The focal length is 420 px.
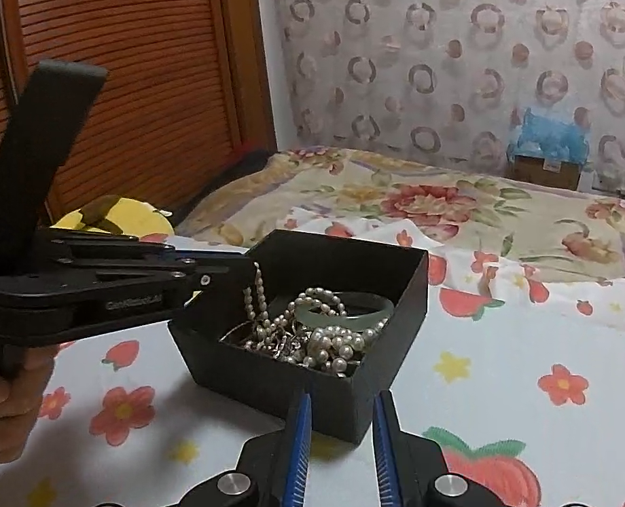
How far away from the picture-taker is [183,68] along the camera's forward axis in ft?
3.76

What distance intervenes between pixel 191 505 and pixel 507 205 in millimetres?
1193

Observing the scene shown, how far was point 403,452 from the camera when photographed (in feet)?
0.28

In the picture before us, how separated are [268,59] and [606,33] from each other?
176.2 cm

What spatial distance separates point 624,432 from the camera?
0.18m

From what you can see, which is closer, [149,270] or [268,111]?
[149,270]

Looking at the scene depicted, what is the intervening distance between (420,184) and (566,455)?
116.3 centimetres

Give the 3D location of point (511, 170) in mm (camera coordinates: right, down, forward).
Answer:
(877, -390, 1697)

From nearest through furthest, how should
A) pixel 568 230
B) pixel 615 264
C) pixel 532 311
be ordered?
pixel 532 311 → pixel 615 264 → pixel 568 230

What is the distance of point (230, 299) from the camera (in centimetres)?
29.8

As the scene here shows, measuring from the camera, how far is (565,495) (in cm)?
16.1

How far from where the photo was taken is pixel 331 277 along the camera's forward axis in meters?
0.33

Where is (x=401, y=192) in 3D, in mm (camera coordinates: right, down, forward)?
(269, -189, 1251)

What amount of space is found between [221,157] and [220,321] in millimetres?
1160

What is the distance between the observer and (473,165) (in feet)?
6.52

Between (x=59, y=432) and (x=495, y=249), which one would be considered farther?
(x=495, y=249)

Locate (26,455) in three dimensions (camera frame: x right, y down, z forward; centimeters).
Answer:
(-21.7, 14.0, 22.9)

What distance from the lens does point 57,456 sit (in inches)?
9.02

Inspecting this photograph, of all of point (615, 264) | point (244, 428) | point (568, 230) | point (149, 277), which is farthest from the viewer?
point (568, 230)

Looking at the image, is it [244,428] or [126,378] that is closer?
[244,428]

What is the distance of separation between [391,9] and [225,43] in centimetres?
100.1

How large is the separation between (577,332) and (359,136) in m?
2.08

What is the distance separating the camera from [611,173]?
1.58 meters
